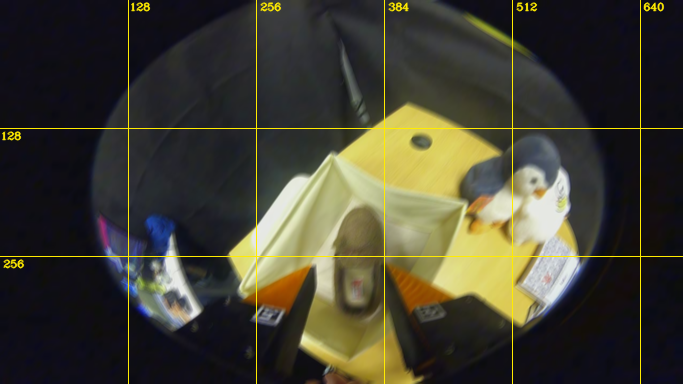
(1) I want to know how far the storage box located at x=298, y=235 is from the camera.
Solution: 25.5 centimeters
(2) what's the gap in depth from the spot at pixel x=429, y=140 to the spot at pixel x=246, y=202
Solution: 34.9 centimeters
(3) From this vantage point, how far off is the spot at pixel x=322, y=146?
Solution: 83.7 centimeters
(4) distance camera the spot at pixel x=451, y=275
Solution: 26.8 centimeters
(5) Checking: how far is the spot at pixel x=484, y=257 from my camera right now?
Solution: 26.1 centimeters
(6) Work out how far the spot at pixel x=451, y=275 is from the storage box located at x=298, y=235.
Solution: 30.1 centimeters
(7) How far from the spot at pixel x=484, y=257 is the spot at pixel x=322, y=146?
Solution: 83.1 centimeters
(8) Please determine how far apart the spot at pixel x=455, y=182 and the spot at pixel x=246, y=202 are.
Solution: 86.6 centimeters
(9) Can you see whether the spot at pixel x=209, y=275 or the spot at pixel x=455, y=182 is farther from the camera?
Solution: the spot at pixel x=209, y=275
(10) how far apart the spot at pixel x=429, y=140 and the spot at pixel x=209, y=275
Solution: 152.3 centimeters
